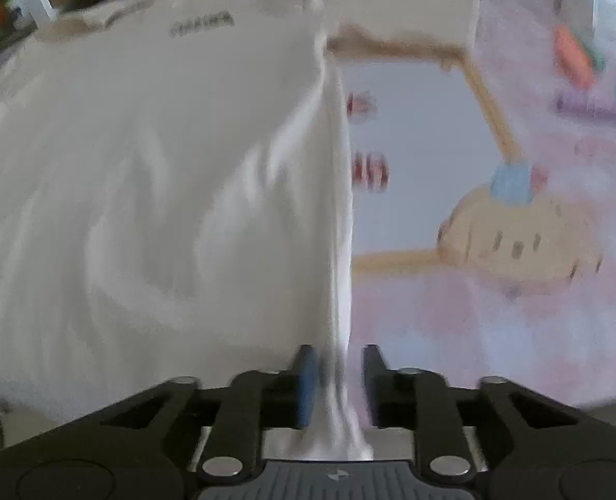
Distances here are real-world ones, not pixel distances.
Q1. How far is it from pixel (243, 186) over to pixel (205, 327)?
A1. Approximately 94mm.

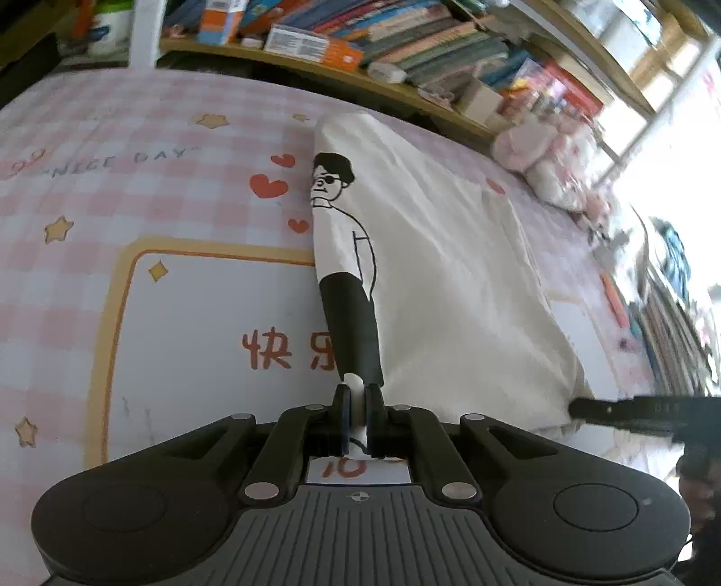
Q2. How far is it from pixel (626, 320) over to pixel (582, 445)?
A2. Approximately 288mm.

